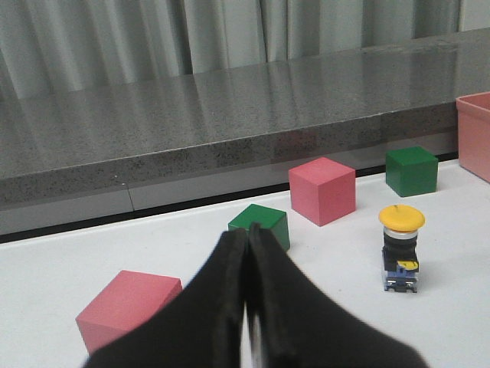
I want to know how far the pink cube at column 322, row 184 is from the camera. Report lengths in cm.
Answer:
around 45.0 cm
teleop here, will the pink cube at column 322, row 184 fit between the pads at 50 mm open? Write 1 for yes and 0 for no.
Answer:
0
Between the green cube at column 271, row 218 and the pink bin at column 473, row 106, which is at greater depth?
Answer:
the pink bin
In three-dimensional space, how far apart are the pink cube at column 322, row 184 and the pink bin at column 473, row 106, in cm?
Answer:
around 23.3 cm
